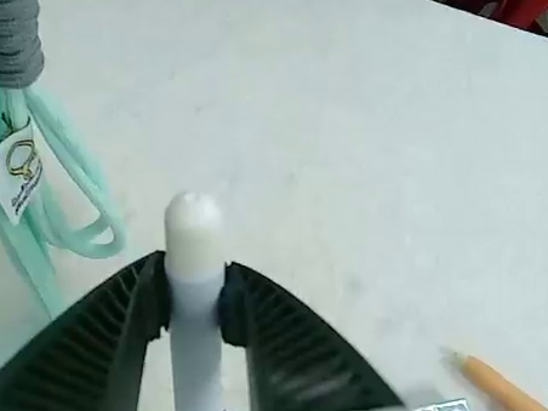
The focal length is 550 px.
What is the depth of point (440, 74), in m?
0.365
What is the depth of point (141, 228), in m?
0.285
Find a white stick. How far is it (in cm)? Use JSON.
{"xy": [194, 263], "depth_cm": 12.4}
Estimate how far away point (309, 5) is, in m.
0.376
